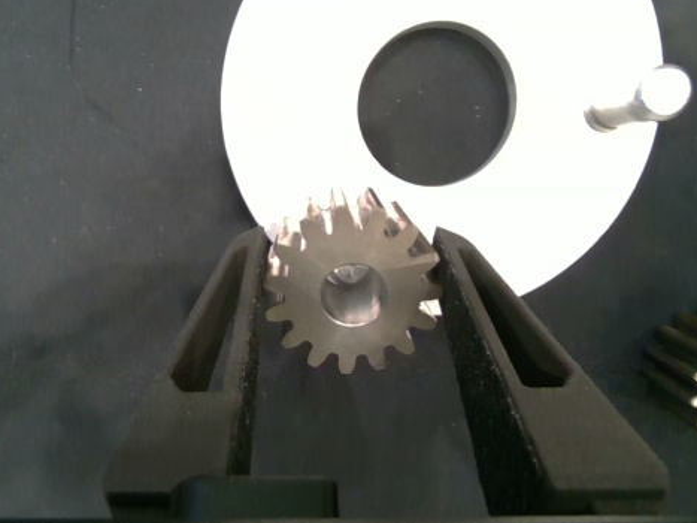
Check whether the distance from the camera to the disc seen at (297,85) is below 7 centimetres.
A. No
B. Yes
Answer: A
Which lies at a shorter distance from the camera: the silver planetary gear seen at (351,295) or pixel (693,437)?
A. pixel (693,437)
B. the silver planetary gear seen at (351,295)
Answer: B
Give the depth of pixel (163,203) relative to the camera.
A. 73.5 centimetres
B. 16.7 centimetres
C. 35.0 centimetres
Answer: B
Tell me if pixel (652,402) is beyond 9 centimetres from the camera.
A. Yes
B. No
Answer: A
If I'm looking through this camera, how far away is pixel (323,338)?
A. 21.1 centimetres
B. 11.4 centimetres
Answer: B
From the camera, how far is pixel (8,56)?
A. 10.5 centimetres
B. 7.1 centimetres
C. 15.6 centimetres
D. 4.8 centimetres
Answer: C
